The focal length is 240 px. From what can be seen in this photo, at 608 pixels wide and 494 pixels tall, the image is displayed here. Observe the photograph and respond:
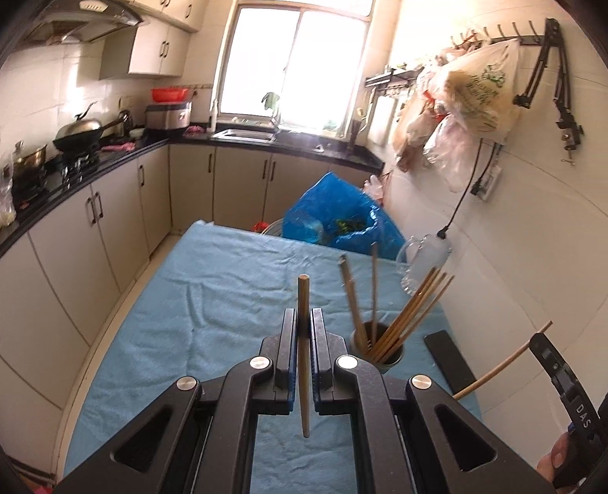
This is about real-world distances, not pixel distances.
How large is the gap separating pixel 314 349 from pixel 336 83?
2.133m

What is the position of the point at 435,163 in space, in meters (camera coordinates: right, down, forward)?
(0.429, -0.273, 0.656)

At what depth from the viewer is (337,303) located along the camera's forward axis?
50.0 cm

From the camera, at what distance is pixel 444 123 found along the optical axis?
1.898 feet

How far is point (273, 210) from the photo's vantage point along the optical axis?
1620 millimetres

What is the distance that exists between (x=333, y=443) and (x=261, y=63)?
2.299 metres

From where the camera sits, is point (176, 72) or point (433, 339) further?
point (176, 72)

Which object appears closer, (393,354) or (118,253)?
(393,354)

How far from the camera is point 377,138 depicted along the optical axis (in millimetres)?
1488

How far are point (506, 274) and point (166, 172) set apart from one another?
1.857 m

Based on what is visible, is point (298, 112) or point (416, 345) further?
point (298, 112)

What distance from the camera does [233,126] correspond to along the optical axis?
5.729ft

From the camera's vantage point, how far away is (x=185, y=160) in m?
1.401

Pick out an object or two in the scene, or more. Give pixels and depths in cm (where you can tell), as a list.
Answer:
- wooden chopstick [304, 355]
- dark holder cup [390, 361]
- blue bag [340, 220]: 93.4 cm

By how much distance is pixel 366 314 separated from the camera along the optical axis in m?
0.487

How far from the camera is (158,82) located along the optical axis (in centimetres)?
144.7

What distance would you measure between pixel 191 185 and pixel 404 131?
1383 mm

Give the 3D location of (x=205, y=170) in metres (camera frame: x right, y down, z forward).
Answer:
(-0.663, -0.521, 1.448)
